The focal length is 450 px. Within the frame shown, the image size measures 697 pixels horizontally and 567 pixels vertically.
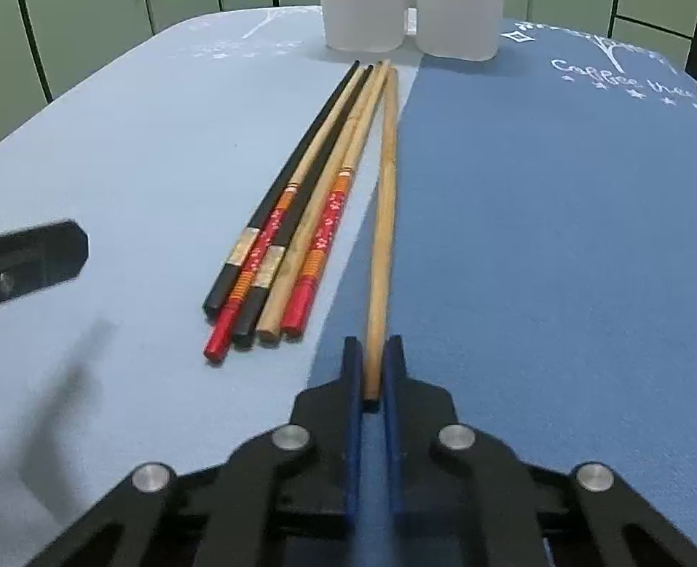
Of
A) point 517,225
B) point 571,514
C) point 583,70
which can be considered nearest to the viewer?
point 571,514

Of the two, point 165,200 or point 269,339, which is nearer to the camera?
point 269,339

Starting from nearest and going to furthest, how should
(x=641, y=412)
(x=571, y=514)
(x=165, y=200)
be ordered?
(x=571, y=514) < (x=641, y=412) < (x=165, y=200)

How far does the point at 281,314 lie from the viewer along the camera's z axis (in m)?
0.14

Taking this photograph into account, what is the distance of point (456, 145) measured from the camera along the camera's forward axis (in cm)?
21.3

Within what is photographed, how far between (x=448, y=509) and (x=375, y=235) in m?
0.11

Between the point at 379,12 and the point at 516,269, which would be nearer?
the point at 516,269

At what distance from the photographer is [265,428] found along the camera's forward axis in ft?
0.39

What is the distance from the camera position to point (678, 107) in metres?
0.25

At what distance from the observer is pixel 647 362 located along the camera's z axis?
0.12 m

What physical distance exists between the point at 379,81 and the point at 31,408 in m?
0.26

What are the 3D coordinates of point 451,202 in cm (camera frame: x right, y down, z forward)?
(4.3, -3.4, 18.1)

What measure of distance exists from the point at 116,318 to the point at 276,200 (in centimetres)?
8.1

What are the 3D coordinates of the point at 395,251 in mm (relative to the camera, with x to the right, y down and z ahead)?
(17, -12, 163)

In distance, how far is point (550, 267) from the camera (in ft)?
0.50

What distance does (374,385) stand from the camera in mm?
123

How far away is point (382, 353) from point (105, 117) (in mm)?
275

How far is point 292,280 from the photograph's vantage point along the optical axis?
5.90 inches

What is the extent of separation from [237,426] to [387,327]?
2.16 inches

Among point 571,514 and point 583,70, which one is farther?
point 583,70

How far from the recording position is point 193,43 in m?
0.38

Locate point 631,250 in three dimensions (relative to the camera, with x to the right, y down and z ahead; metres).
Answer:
(0.114, -0.011, 0.155)

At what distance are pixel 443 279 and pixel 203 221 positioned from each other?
0.10 m
